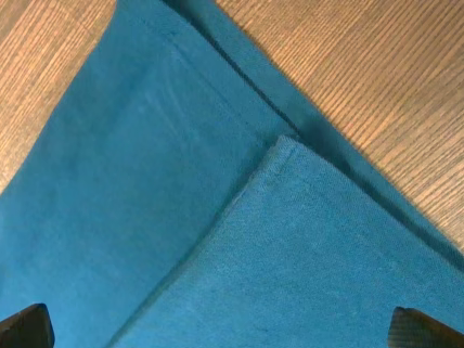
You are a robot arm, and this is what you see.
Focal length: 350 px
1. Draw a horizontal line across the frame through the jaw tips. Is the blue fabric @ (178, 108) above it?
Yes.
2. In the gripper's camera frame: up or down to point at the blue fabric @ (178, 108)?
Up.
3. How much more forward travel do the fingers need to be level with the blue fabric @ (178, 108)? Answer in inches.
That'd be 6.5 inches.
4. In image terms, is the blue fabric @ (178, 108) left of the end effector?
Yes
